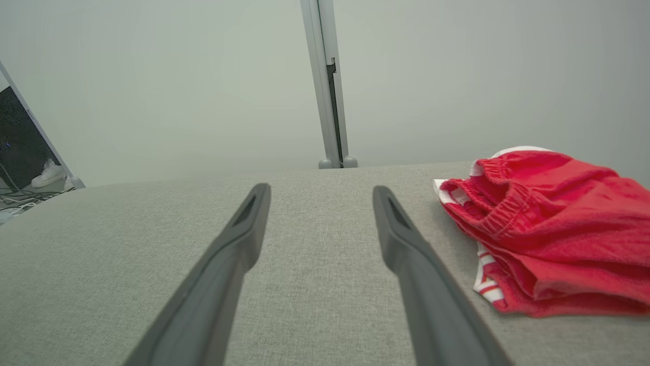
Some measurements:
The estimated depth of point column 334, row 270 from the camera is 24 centimetres.
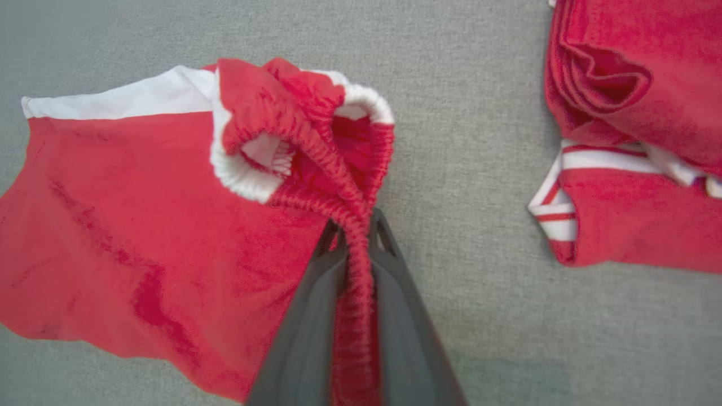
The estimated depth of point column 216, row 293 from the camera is 15 centimetres.
